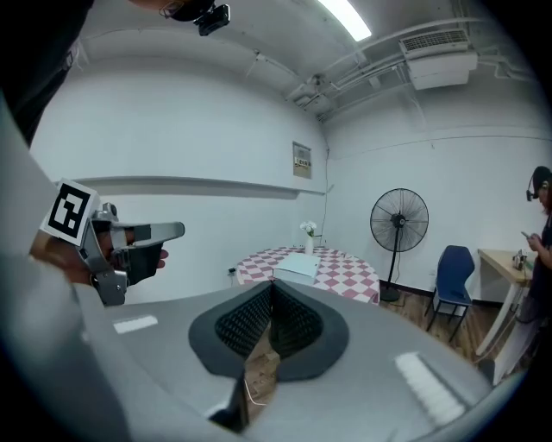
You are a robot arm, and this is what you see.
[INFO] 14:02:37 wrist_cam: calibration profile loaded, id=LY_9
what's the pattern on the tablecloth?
Red and white checks
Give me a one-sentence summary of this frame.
A fisheye view past dark gripper fingers shows a white-walled room with a round table, a standing fan, a blue chair and a person standing by a desk at the right.
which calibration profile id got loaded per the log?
LY_9
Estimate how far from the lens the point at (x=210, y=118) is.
3.7 feet.
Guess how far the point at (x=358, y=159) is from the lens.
5.8 feet.
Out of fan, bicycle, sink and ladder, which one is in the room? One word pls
Fan
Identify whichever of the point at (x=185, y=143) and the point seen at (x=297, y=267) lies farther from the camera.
The point at (x=185, y=143).
